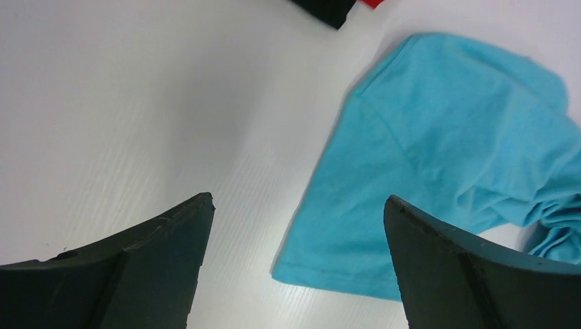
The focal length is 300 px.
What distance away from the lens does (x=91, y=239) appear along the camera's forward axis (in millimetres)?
240

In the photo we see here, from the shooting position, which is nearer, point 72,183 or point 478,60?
point 72,183

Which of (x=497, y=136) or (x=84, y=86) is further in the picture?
(x=497, y=136)

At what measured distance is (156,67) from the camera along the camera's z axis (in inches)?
9.48

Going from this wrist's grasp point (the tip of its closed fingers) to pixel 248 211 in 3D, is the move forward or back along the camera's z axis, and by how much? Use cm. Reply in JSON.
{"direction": "forward", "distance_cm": 12.1}

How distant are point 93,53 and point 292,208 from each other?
0.208 metres

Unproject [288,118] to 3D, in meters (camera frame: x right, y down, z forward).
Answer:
(-0.007, -0.042, 0.272)

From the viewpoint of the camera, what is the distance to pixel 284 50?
0.265 m

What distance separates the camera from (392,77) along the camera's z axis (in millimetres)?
293

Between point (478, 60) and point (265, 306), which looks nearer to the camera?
point (265, 306)

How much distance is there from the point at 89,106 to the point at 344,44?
0.737 ft

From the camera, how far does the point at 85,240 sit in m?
0.240

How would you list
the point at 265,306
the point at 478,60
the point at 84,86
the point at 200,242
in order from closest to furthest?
1. the point at 200,242
2. the point at 84,86
3. the point at 265,306
4. the point at 478,60

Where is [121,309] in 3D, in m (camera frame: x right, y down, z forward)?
(-0.044, 0.037, 0.075)

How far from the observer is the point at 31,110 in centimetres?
22.3

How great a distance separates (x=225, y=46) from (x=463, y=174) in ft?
0.887

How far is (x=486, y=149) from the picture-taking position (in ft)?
1.061

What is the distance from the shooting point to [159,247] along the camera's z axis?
95 mm

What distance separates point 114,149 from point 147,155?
25mm

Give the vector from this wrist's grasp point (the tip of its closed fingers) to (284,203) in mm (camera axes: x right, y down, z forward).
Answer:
(-10, 18, 128)

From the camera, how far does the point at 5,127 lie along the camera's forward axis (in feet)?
0.722

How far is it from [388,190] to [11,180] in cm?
32.2

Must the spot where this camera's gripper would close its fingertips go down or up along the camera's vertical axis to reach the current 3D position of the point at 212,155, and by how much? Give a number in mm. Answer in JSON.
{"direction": "up", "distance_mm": 27}

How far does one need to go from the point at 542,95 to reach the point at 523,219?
0.148 meters

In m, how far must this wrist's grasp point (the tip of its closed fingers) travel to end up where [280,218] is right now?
0.133

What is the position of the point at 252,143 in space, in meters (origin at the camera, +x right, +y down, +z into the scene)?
(-0.038, -0.019, 0.266)

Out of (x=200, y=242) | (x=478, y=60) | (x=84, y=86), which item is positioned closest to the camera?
(x=200, y=242)
